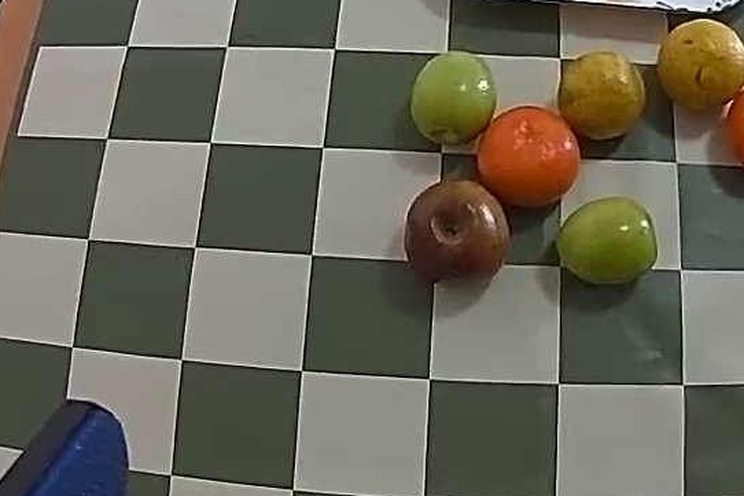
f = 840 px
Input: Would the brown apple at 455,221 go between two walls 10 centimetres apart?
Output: yes
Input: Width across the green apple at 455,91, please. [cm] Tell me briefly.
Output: 5.7 centimetres or so.
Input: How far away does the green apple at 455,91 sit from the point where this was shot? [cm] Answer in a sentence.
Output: It's 51.7 centimetres away.
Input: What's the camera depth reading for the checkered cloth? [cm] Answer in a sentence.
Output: That's 55.1 centimetres.
